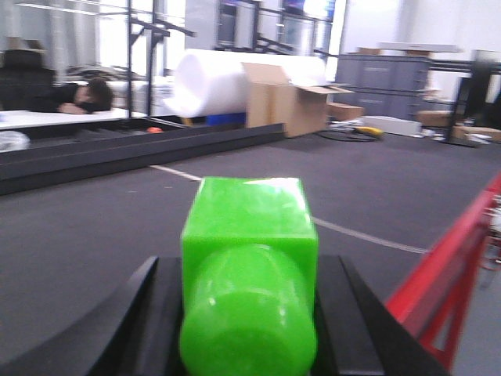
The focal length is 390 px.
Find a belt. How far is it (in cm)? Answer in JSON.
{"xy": [94, 226], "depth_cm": 82.5}
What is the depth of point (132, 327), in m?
0.091
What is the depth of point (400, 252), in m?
0.821
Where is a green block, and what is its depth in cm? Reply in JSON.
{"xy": [248, 235], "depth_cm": 9.4}
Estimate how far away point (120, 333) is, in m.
0.083
